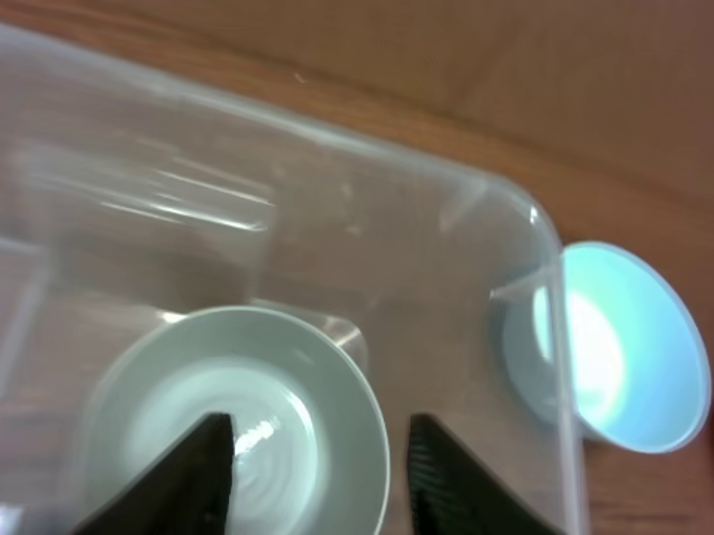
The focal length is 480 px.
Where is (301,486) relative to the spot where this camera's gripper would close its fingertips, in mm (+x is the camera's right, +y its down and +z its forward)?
(-18, 73, 140)

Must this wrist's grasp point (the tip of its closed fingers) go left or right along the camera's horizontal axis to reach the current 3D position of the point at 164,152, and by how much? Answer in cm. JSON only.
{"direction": "left", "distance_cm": 5.8}

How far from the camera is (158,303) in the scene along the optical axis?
24.1cm

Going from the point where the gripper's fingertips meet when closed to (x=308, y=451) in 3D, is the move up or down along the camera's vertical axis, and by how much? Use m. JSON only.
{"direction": "down", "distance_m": 0.058}

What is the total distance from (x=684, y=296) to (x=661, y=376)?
0.112m

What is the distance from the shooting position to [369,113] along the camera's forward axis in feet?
1.142

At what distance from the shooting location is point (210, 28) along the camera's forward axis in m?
0.323

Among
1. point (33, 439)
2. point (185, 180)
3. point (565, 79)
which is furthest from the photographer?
point (565, 79)

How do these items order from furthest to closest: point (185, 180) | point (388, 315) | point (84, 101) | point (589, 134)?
point (589, 134) → point (388, 315) → point (185, 180) → point (84, 101)

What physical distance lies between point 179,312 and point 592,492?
0.262 metres

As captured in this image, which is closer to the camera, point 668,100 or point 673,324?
point 673,324

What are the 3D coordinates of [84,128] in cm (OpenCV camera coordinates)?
(-9.2, -4.7, 15.4)

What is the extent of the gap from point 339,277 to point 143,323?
0.335 feet

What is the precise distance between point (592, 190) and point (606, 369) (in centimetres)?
14.8

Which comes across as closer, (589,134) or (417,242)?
(417,242)

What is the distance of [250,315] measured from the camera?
21.8cm

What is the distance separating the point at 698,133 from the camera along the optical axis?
0.377 metres

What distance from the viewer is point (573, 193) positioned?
39.3cm

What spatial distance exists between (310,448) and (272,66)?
0.826ft

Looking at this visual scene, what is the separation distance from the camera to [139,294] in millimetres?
240

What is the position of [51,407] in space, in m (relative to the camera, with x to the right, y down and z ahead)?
(-0.140, 0.064, 0.207)

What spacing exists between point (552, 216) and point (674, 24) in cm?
13.5

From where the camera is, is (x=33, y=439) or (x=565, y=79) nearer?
(x=33, y=439)

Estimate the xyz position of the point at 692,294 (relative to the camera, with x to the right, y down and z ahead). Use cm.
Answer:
(25.8, 2.1, 39.8)

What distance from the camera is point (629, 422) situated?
0.302 meters

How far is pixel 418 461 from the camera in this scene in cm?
8.2

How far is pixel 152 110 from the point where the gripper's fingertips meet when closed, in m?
0.112
